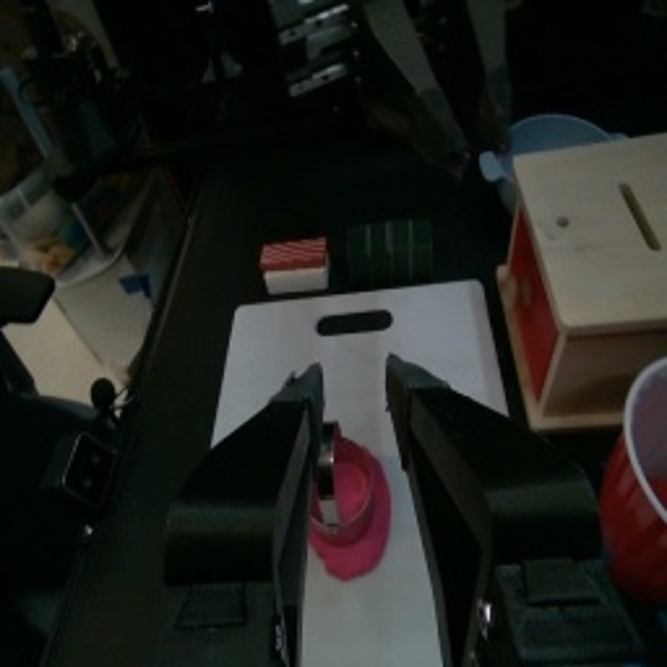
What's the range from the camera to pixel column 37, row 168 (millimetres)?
Close to 919 mm.
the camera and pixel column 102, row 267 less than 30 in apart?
No.
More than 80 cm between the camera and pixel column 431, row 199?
No.
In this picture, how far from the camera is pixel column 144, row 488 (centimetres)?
Maybe 37.9 cm.
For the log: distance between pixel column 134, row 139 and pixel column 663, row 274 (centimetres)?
About 71.3 cm.
